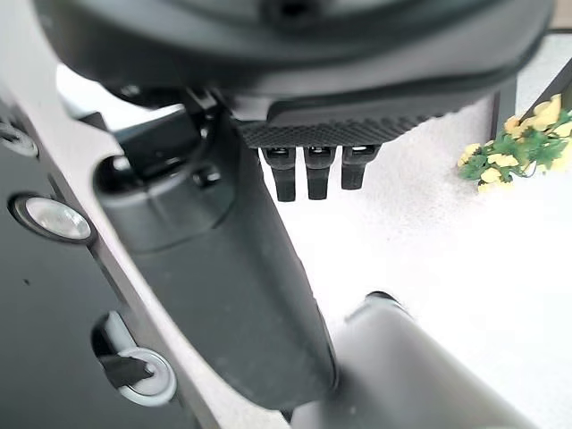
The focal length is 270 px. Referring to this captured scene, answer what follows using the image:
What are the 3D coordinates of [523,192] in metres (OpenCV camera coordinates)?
(0.414, -0.050, 0.468)

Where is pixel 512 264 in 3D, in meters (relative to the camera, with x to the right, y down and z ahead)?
(0.386, 0.074, 0.456)

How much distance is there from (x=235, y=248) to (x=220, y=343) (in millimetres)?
35

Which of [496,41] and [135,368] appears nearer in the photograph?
[496,41]

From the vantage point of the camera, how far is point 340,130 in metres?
0.081

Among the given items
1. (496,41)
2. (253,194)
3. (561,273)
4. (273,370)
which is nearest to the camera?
(496,41)

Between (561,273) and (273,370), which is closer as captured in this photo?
(273,370)

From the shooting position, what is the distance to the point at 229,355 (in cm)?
8.3

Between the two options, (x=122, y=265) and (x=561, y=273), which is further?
(x=122, y=265)

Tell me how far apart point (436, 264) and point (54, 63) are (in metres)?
1.436

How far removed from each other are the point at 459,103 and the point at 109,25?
68 mm

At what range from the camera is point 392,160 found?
0.551m

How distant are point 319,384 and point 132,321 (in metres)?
0.666

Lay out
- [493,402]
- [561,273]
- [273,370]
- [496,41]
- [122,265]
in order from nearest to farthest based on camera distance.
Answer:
1. [496,41]
2. [273,370]
3. [493,402]
4. [561,273]
5. [122,265]

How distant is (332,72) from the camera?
1.85 inches

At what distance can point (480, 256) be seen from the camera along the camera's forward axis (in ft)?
1.550

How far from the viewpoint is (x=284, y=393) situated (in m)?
0.105

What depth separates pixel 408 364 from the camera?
14.8 centimetres

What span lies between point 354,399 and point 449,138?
0.550 meters

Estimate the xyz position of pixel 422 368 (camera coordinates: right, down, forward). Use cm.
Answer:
(7.5, 8.0, 14.6)

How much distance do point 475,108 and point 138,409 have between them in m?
0.840

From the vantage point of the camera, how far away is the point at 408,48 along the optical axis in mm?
43

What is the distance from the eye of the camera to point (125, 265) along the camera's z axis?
2.306 feet
